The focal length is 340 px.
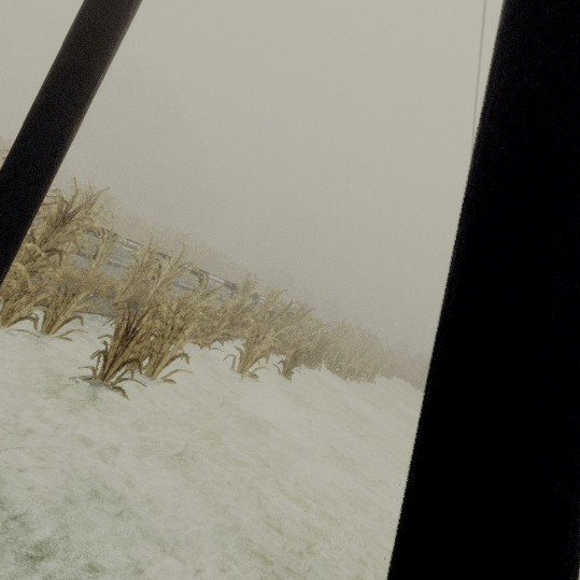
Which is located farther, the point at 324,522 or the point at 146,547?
the point at 324,522

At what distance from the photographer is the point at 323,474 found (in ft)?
20.7

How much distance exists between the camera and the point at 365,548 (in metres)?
4.72

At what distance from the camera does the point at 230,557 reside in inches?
132

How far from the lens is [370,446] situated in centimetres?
925

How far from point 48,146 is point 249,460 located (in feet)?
16.0

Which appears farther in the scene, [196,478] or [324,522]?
[324,522]

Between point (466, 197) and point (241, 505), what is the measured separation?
4705 mm

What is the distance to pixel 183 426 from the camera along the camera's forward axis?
5337 millimetres

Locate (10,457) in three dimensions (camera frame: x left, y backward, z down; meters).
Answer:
(2.63, -3.19, 1.60)

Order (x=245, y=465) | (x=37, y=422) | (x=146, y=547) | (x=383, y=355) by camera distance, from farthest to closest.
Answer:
(x=383, y=355) > (x=245, y=465) > (x=37, y=422) > (x=146, y=547)

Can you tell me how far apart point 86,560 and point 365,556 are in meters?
3.61

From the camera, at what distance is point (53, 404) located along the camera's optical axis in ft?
13.9

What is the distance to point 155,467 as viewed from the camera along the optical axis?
13.4 feet

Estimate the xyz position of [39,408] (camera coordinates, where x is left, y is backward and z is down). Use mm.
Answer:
(2955, -4028, 1418)

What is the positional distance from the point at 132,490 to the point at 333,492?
11.9ft

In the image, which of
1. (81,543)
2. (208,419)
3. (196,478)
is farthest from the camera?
(208,419)

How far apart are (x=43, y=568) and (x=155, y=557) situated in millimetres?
873

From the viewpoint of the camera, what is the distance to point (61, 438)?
3.76m

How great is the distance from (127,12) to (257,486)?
530 cm

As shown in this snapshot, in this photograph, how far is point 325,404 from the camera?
433 inches
